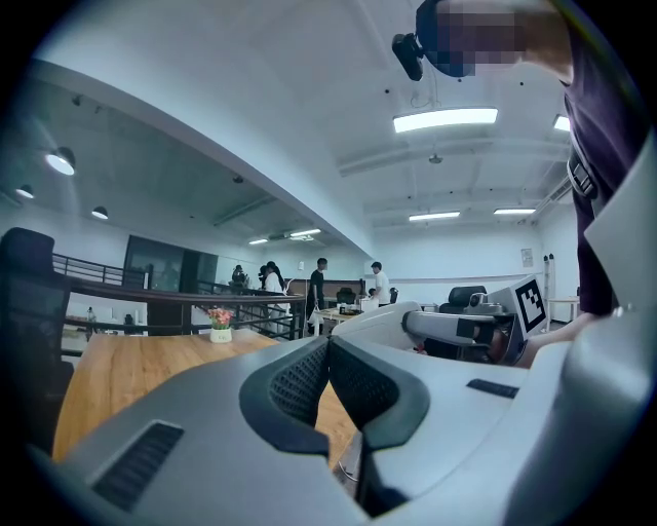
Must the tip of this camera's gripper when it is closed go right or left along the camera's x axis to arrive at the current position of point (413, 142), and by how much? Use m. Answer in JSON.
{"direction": "right", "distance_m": 1.603}

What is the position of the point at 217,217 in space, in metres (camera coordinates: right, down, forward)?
(-4.609, -1.839, 5.453)

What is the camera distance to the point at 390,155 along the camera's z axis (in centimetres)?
267.8

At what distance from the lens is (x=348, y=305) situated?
2743mm

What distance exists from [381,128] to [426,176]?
163.3cm

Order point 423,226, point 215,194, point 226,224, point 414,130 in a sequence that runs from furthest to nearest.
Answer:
point 226,224 → point 423,226 → point 215,194 → point 414,130

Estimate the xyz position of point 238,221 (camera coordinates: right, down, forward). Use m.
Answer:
(-3.706, -1.662, 5.731)

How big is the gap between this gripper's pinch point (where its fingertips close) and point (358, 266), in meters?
5.708

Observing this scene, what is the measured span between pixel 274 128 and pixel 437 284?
226.34 inches

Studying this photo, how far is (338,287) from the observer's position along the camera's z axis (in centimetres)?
595.4

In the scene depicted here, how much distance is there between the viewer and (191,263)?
526.1 cm

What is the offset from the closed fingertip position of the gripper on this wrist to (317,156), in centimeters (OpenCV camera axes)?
(-21.3, -192.3, 233.5)

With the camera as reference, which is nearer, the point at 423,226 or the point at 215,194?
the point at 215,194

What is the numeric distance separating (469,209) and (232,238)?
9274mm

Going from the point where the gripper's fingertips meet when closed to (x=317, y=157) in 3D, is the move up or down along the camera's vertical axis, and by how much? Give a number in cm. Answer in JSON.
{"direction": "up", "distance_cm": 190.2}

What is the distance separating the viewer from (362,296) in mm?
2415

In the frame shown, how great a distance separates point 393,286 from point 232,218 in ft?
20.942

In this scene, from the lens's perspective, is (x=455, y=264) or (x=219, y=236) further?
(x=219, y=236)

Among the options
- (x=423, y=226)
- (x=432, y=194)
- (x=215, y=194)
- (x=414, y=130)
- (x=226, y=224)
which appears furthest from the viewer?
(x=226, y=224)

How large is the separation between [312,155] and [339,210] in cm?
119.1

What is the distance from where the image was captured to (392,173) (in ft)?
10.333

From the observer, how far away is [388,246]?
209.64 inches

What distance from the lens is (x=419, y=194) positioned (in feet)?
12.137

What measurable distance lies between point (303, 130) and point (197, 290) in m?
6.988

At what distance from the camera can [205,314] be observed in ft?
12.754

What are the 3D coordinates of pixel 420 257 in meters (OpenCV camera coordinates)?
(3.086, -0.155, 4.826)
